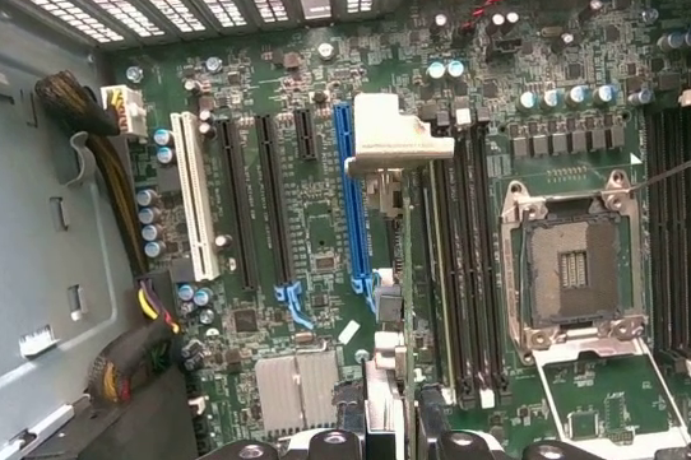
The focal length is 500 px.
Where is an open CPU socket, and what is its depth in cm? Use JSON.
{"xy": [573, 268], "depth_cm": 27.4}
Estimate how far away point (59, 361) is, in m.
0.198
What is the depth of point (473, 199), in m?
0.268
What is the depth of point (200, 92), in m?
0.261
